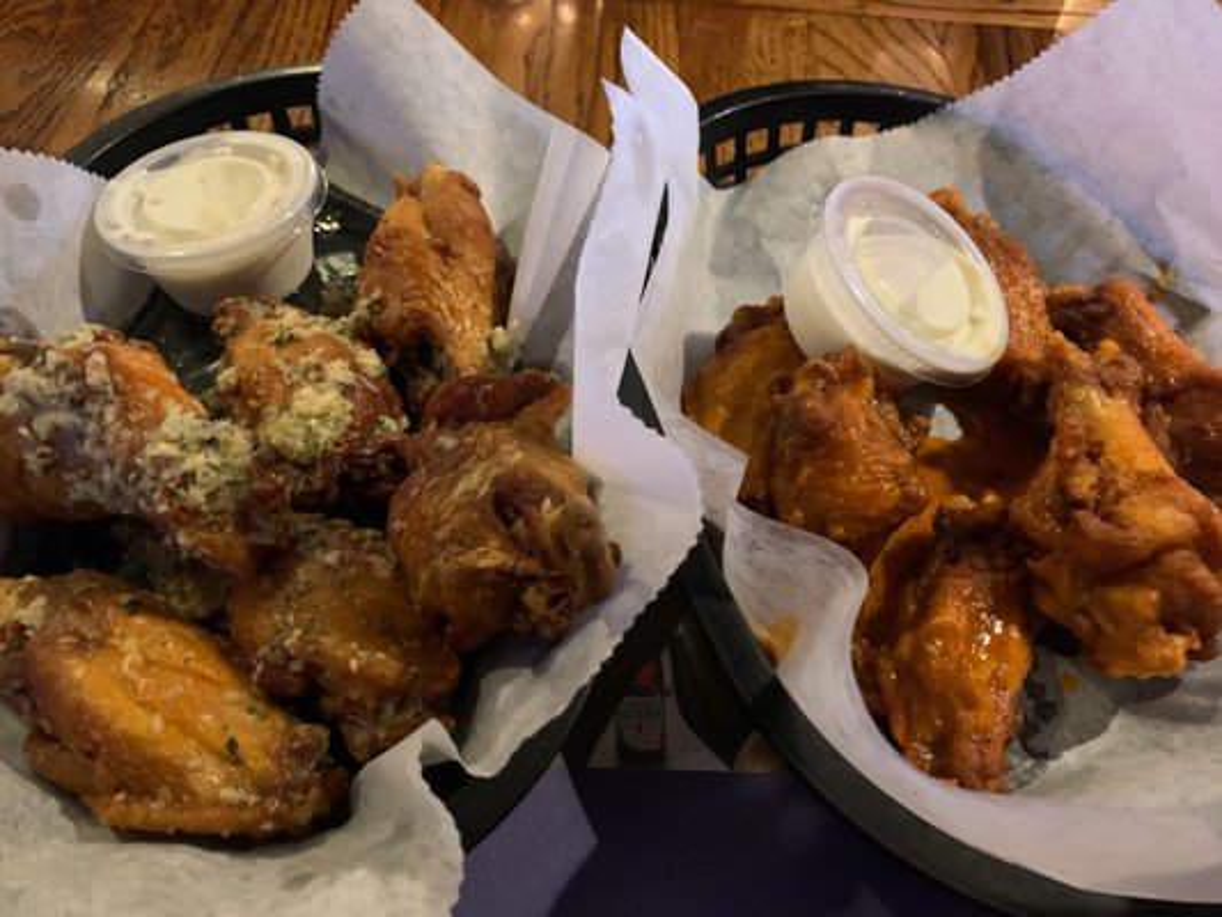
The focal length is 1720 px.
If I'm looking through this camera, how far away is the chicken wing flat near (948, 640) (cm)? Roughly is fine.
40 centimeters
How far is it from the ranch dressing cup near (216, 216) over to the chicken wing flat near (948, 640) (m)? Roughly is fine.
0.23 meters
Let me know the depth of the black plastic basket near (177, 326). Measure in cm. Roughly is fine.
49 centimeters
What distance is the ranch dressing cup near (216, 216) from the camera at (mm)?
482 millimeters
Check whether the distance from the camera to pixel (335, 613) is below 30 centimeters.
No
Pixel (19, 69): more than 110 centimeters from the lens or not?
No
